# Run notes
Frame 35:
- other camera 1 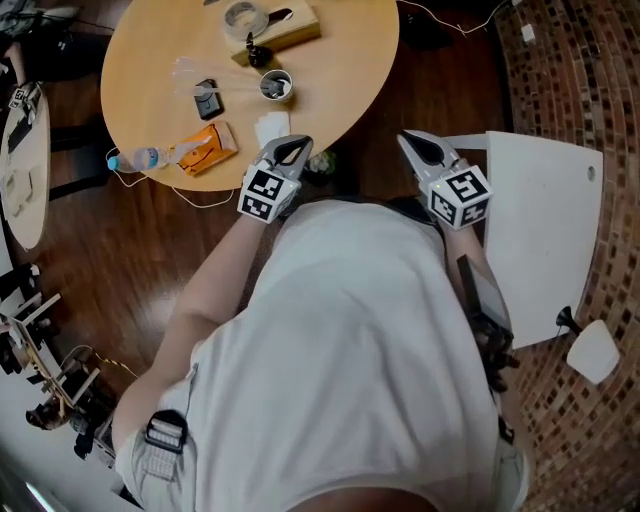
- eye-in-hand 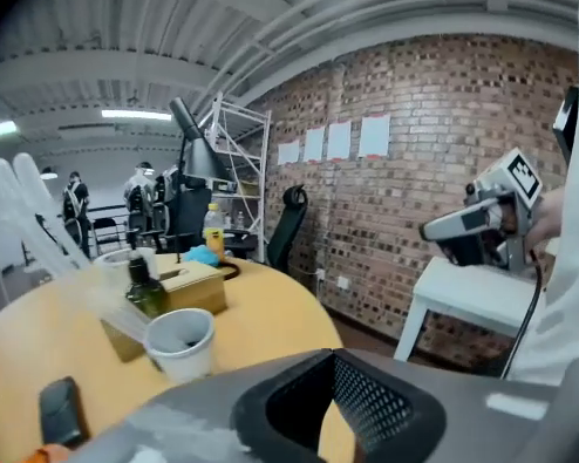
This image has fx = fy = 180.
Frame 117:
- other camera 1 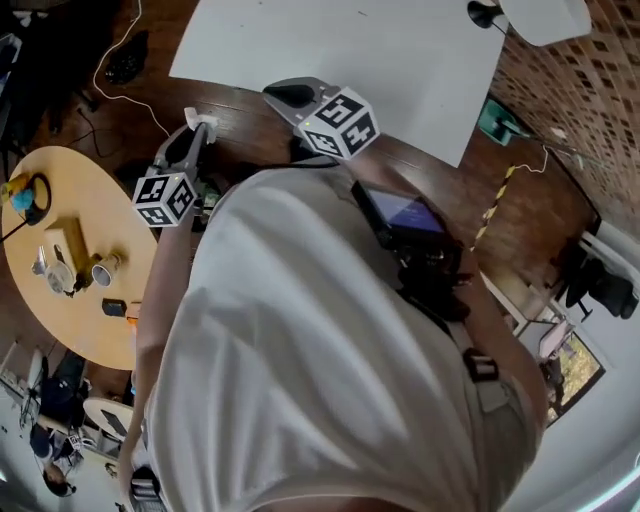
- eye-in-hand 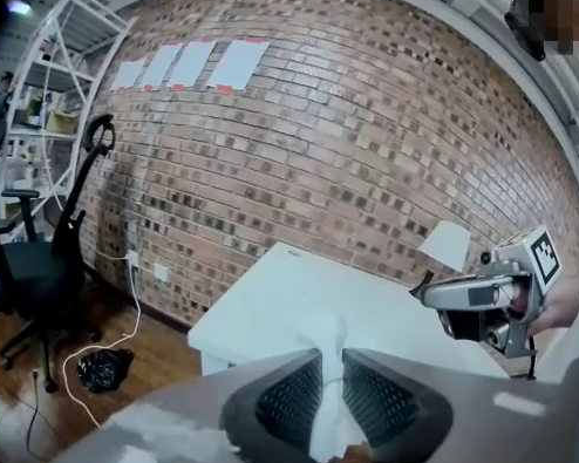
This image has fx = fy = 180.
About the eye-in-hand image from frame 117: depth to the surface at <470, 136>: 23 inches.
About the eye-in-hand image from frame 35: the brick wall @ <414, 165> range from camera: 36 inches.
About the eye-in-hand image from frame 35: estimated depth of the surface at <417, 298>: 17 inches.
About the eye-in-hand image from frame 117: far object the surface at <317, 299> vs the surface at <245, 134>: The surface at <245, 134>.
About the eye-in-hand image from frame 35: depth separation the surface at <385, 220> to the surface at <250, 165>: 45 inches.
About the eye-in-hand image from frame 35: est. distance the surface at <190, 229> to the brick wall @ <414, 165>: 74 inches.
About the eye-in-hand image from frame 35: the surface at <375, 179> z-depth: 44 inches.
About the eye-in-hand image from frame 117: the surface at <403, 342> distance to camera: 11 inches.
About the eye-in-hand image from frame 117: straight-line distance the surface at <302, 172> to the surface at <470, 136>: 35 inches.
